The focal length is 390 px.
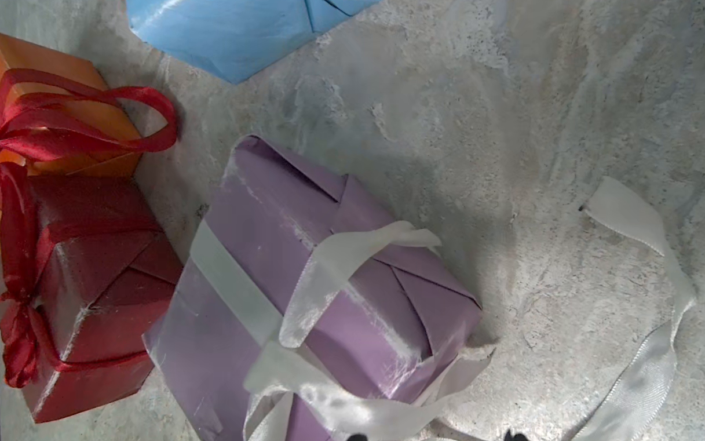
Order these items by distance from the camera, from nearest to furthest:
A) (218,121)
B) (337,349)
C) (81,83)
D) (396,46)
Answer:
(337,349) < (396,46) < (218,121) < (81,83)

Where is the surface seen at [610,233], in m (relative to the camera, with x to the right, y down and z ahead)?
(0.125, 0.006, 0.169)

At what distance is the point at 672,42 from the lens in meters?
0.158

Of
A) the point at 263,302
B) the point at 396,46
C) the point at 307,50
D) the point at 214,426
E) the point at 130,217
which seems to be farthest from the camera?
the point at 130,217

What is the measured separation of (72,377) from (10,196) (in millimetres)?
137

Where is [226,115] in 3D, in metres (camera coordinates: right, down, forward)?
(-0.098, -0.079, 0.347)

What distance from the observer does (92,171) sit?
393 mm

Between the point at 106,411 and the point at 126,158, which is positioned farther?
the point at 106,411

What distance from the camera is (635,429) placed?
15.8 cm

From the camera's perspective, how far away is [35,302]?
14.03 inches

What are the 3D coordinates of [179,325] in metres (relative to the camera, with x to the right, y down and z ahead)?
(-0.091, 0.054, 0.234)

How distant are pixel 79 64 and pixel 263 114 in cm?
22.9

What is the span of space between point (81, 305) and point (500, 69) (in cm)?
31.3

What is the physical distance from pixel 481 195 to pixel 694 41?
0.118 meters

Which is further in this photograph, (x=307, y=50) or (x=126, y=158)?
(x=126, y=158)

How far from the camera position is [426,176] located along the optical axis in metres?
0.232

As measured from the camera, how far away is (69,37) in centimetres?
51.2

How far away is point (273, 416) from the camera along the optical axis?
0.178 meters

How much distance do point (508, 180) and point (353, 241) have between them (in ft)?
0.306

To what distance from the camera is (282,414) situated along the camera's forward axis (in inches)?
7.04

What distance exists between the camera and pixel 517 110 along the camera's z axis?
201 mm

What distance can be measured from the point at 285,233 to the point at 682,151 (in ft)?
0.603

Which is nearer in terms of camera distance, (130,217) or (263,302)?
(263,302)
